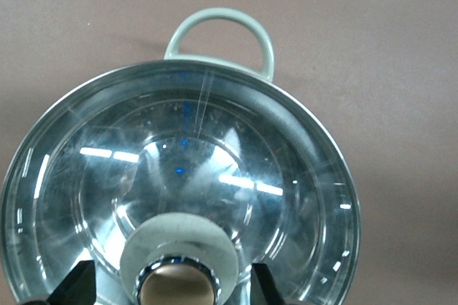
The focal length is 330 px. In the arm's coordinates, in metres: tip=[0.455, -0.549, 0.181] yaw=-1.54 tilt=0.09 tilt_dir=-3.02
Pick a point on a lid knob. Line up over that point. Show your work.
Lid knob: pixel (174, 292)
Going straight down, the gripper lands at: (172, 284)
Error right in the image ≈ 0.001 m
Error up in the image ≈ 0.003 m
Image right, in the arm's axes = (cos(yaw), sin(yaw)) = (cos(-1.54), sin(-1.54)) = (0.031, -1.000)
Image up, in the arm's axes = (-sin(yaw), cos(yaw)) = (1.000, 0.031)
Move = error right · image right + error up · image up = 0.001 · (0.031, -1.000) + 0.003 · (1.000, 0.031) = (0.003, -0.001) m
New position = tip + move = (0.455, -0.549) + (0.003, -0.001) = (0.458, -0.550) m
Length of the move = √(0.003² + (-0.001)²) = 0.003 m
Already lined up (within 0.02 m)? 0.003 < 0.02, so yes
